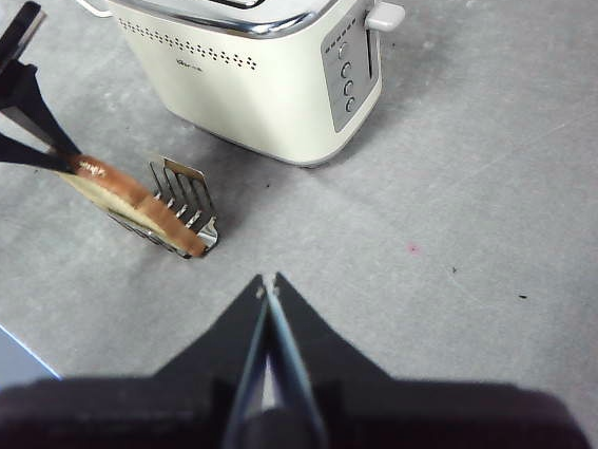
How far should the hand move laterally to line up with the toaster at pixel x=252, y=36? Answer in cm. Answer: 1.3 cm to the left.
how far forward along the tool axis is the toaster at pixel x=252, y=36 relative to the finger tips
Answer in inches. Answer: 10.6 in.
